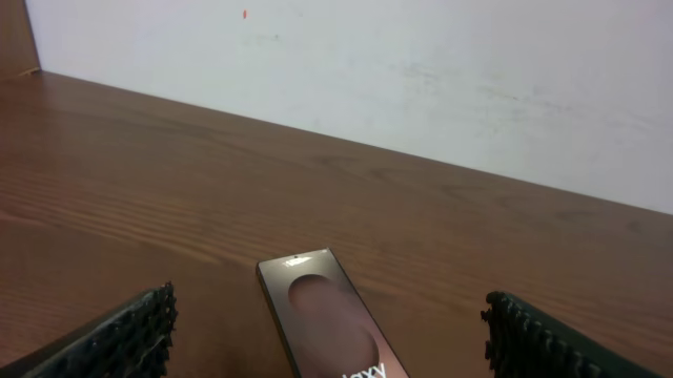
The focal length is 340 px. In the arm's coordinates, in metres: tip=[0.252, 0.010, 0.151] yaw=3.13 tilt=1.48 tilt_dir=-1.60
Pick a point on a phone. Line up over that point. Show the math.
Phone: pixel (334, 342)
Going straight down, the gripper lands: below the image
Offset right in the image ≈ 0.031 m
Offset up in the image ≈ 0.100 m
Image right, in the arm's axes = (cos(yaw), sin(yaw)) = (cos(3.13), sin(3.13)) = (-1.000, 0.012)
Image up, in the arm's axes = (-sin(yaw), cos(yaw)) = (-0.012, -1.000)
Move = offset right · image right + offset up · image up = 0.031 · (-1.000, 0.012) + 0.100 · (-0.012, -1.000) = (-0.032, -0.100) m
Goal = tip + move = (0.252, 0.010) + (-0.032, -0.100) = (0.220, -0.090) m
Distance to move = √((-0.032)² + (-0.100)²) = 0.105 m
Lined up already (within 0.02 m)? 0.105 ≥ 0.02, so no
